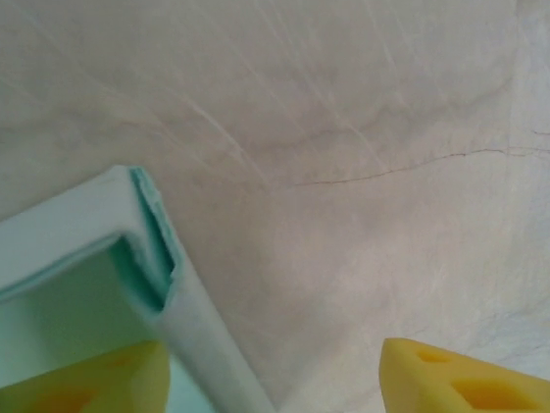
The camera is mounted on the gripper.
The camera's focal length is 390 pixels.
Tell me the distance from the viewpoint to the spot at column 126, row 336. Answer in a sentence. The depth of the spot at column 126, row 336 is 3.5 in.
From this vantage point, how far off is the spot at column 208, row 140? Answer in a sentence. The photo places the spot at column 208, row 140 at a depth of 3.3 in.
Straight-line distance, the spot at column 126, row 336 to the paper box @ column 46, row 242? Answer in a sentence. The spot at column 126, row 336 and the paper box @ column 46, row 242 sit about 1.2 in from each other.
